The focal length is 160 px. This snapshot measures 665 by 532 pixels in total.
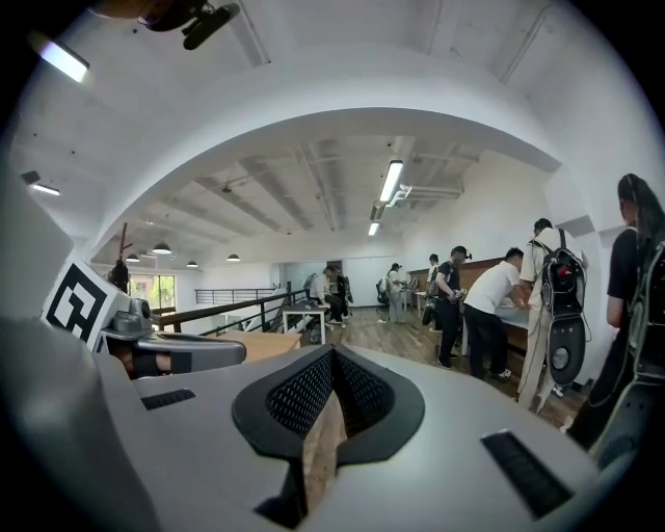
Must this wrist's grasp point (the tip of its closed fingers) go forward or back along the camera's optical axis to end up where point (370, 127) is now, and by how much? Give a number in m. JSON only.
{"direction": "forward", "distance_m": 0.619}

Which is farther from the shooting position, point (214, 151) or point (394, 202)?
point (394, 202)

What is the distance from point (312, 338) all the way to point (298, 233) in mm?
4251

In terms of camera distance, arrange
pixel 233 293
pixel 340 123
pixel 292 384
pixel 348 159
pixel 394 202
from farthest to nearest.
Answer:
pixel 233 293 → pixel 394 202 → pixel 348 159 → pixel 340 123 → pixel 292 384

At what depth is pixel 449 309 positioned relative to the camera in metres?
1.675

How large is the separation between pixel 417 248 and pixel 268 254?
5.369 metres

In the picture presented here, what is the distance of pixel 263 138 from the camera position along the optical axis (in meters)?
0.747

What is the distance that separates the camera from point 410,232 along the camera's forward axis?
5016mm

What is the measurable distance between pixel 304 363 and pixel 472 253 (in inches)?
132.17

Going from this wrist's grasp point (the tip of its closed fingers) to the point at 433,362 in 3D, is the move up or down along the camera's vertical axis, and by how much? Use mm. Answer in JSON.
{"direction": "down", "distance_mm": 1279}

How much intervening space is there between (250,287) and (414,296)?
6151 millimetres

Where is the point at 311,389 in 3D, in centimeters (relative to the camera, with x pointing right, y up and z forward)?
(-1.4, -7.4, 7.9)

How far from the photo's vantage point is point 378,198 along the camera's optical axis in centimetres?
308.3

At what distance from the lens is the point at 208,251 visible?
570.1 centimetres

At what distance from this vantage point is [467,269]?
2503 millimetres

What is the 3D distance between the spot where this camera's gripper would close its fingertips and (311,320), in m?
4.246

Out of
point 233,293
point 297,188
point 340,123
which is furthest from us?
point 233,293

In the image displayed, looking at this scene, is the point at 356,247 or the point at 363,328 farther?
the point at 356,247

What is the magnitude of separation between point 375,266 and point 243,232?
5.300 m

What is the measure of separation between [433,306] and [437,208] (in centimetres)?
258.8

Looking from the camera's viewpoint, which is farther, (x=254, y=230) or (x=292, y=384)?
(x=254, y=230)

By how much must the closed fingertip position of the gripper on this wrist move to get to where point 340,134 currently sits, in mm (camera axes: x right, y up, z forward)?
(40, 865, 681)

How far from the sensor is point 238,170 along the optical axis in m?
2.516

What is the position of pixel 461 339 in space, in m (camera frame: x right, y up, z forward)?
(2.244, -1.284, 2.162)

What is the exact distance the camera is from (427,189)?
241.3 cm

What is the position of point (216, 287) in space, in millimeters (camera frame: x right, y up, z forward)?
(-4968, -863, 5611)

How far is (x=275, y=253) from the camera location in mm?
5870
